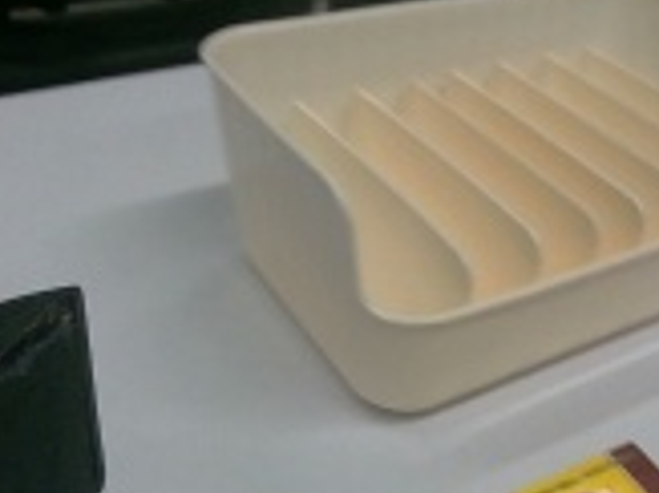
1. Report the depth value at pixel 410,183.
13.7 inches
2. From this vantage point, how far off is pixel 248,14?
91.7 inches
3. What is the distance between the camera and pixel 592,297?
11.9 inches
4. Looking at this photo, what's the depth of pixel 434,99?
14.6 inches
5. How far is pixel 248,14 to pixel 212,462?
84.7 inches
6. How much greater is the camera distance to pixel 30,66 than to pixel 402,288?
69.0 inches
